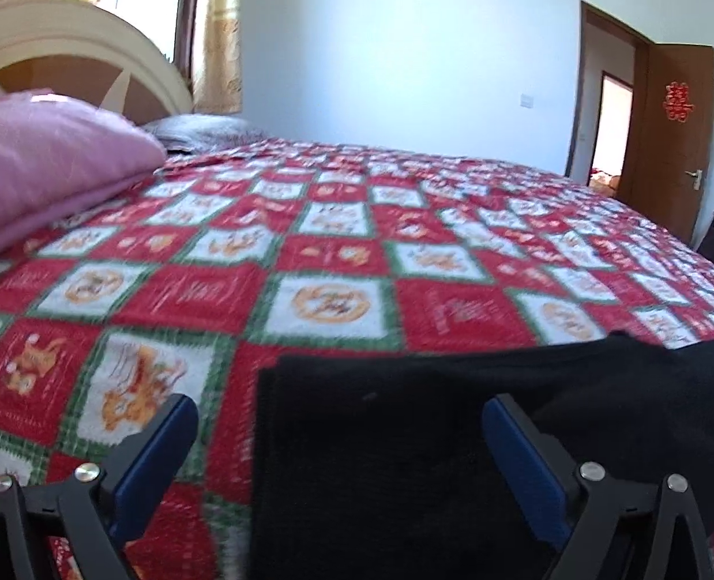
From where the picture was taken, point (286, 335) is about 0.202 metres away.
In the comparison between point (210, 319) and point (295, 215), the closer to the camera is point (210, 319).
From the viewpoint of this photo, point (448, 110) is 2.093 metres away.
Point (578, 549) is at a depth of 0.040 metres.
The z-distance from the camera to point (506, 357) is 0.178 metres.
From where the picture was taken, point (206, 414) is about 0.146 metres away.
